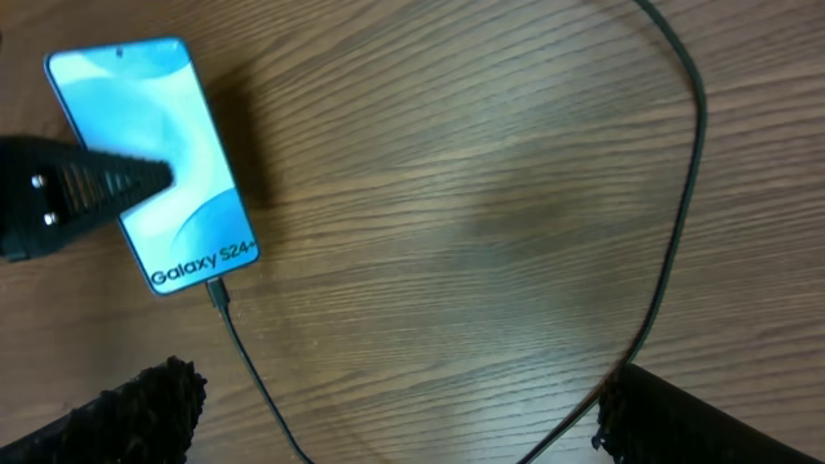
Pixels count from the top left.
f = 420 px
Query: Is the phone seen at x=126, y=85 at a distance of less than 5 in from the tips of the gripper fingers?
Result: No
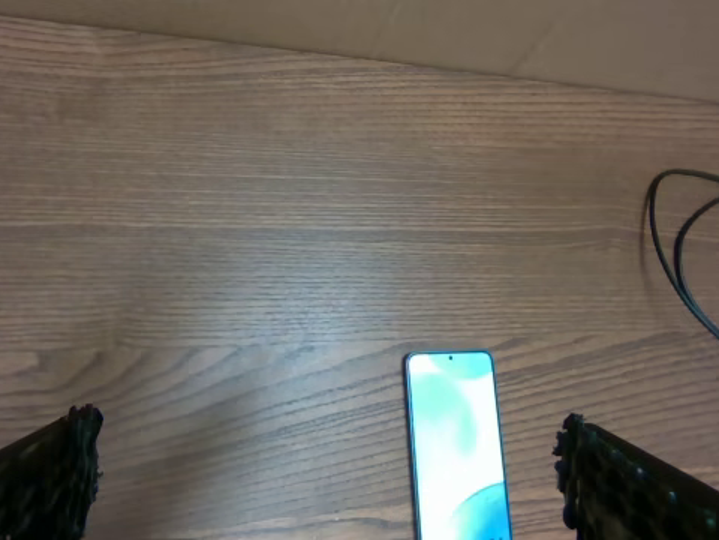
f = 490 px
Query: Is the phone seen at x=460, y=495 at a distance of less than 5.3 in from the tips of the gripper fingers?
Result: No
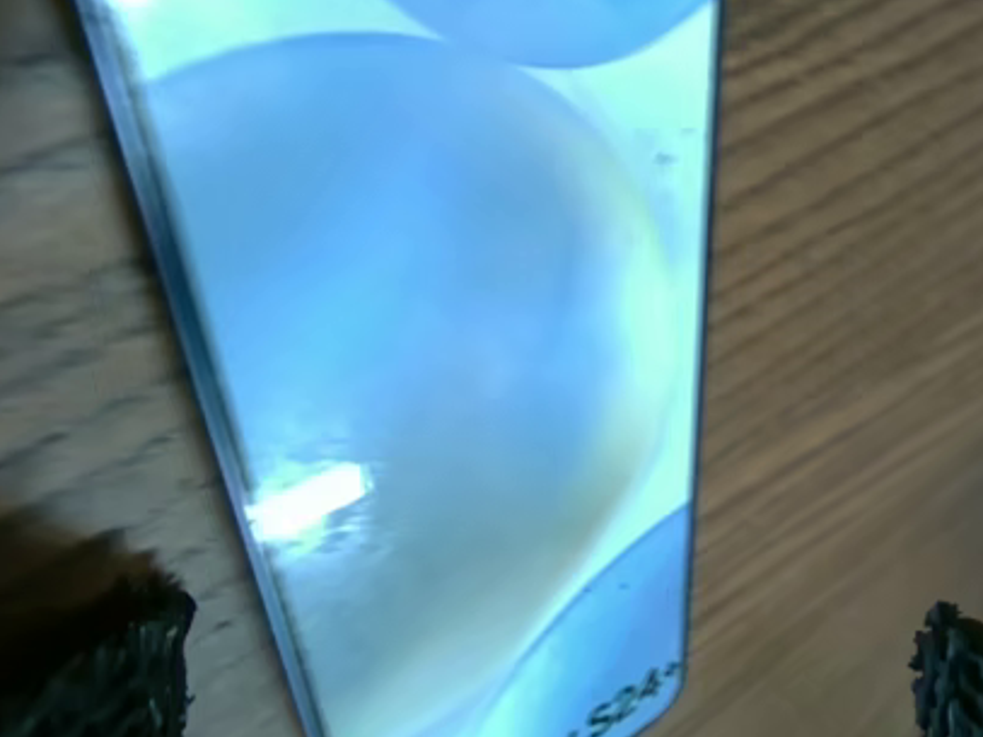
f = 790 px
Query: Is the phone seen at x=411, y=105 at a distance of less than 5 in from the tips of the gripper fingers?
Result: Yes
